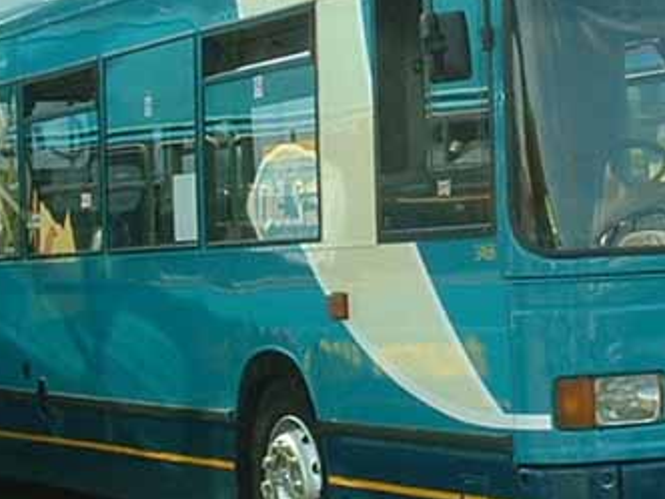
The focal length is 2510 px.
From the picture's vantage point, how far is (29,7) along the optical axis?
1445 cm

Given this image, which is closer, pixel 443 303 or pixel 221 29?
pixel 443 303

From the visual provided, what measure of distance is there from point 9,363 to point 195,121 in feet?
11.7

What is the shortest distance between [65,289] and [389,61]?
4.34 m

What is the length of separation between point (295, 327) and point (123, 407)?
246 cm

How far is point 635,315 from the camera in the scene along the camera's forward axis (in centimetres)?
871

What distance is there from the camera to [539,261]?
868 centimetres

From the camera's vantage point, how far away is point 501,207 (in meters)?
8.80

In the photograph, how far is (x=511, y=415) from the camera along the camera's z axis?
28.9 ft

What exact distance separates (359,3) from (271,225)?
1.31 meters

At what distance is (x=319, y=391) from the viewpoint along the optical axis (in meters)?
10.4

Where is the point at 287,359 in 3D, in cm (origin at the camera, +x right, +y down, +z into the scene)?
(-19, 47, 1081)

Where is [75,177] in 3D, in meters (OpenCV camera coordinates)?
(-1.38, -0.39, 13.56)

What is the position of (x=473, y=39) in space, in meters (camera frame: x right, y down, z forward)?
(0.51, -0.75, 8.95)

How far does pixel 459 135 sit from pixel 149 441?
387 cm

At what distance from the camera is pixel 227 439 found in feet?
37.4

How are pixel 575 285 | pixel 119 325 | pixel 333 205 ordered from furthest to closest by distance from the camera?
pixel 119 325, pixel 333 205, pixel 575 285

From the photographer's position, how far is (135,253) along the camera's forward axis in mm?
12544

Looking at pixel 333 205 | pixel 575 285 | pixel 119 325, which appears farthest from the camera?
pixel 119 325

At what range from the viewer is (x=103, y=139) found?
13023mm

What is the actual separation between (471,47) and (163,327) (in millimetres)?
3638

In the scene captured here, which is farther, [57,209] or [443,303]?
[57,209]
